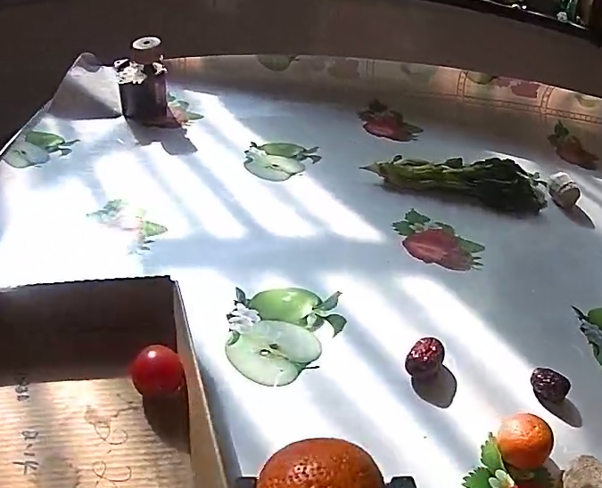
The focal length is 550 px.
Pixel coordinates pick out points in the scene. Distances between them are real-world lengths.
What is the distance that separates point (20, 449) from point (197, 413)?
10.2 centimetres

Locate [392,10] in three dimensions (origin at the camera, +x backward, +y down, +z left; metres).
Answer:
(-1.235, -0.576, -0.211)

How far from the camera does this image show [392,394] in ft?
1.031

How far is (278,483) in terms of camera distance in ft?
0.335

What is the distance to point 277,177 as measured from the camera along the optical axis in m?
0.528

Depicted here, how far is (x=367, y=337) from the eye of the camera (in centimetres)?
35.4

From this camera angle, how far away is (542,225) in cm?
51.1

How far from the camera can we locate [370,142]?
621mm

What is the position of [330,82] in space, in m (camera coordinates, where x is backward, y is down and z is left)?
(-0.694, -0.213, -0.036)

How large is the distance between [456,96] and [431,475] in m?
0.552

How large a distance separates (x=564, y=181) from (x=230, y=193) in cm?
34.7

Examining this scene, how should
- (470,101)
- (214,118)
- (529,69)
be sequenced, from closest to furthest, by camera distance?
(214,118) < (470,101) < (529,69)

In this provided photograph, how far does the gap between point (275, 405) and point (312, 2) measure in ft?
3.738

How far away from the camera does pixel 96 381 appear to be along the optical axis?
29.6 cm

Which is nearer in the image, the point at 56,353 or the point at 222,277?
the point at 56,353

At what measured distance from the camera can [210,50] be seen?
4.168 feet

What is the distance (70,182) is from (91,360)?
254mm

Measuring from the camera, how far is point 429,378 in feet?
1.074

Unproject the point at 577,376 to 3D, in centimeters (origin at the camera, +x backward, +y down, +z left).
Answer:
(-34.0, 8.6, -19.3)

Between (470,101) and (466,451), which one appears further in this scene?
(470,101)

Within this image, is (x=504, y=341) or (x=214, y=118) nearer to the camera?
(x=504, y=341)

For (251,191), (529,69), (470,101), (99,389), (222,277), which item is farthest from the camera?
(529,69)

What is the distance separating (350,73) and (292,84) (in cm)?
7.4
